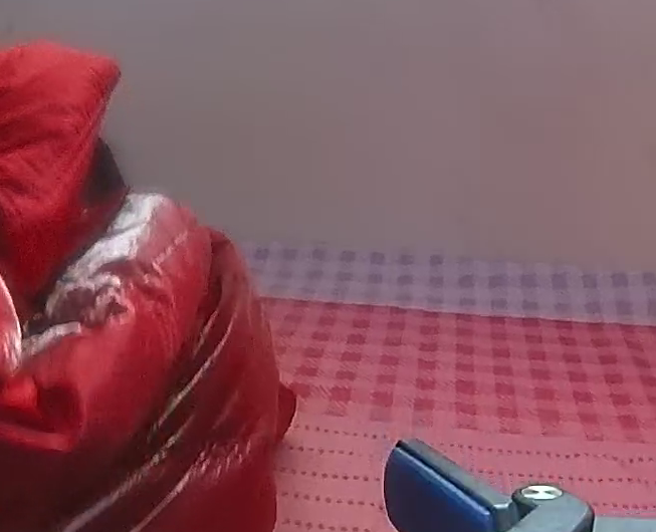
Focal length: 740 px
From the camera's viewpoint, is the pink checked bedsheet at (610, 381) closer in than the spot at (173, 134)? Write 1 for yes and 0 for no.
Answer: 1
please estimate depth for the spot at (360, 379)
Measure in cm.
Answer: It's about 45 cm away.
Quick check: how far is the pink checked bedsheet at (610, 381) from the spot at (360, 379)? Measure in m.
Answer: It's about 0.16 m.
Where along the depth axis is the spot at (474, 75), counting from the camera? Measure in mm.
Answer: I'd estimate 562 mm.
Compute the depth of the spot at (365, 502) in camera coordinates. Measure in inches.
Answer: I'd say 13 in.
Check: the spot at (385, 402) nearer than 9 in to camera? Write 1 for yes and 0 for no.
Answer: 0
